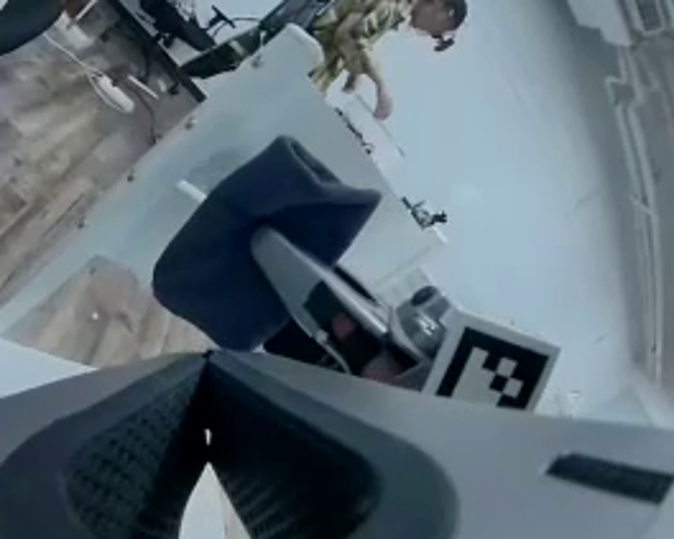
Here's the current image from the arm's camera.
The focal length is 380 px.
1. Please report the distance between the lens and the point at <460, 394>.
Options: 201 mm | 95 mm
201 mm
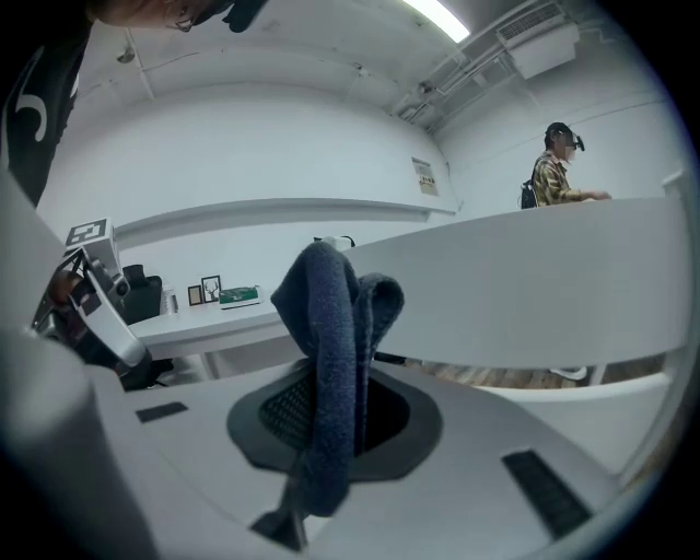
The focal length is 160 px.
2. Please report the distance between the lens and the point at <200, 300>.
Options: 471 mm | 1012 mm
1012 mm
